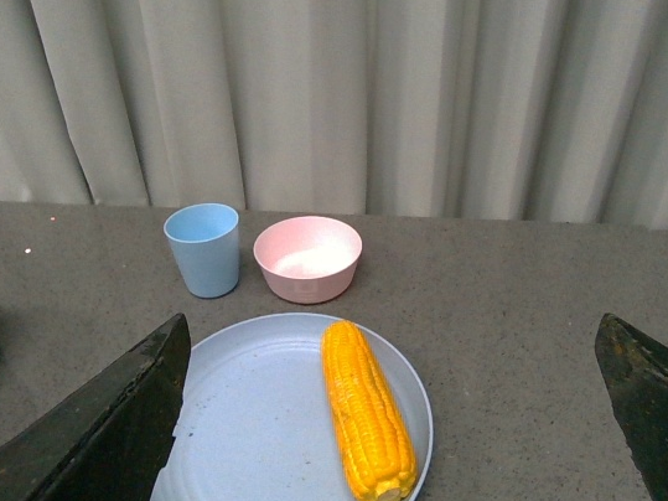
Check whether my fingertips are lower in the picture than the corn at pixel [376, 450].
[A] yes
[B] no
B
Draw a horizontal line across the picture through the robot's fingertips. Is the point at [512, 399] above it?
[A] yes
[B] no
B
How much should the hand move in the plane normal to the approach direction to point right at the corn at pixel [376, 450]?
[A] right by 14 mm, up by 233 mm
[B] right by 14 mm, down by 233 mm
B
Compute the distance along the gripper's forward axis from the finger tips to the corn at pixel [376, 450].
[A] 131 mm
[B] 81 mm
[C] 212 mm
A
